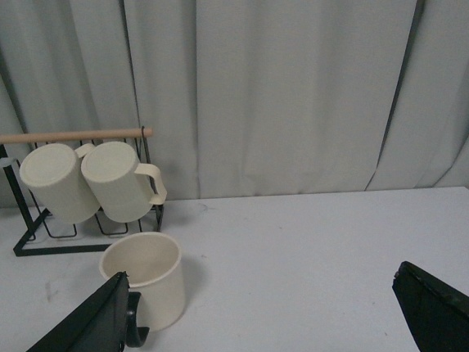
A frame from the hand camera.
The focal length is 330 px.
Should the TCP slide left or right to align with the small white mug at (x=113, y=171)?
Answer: Left
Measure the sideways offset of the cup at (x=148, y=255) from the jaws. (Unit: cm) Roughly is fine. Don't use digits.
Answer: Left: eleven centimetres
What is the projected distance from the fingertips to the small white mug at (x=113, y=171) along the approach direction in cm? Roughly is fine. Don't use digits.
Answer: Thirty-one centimetres
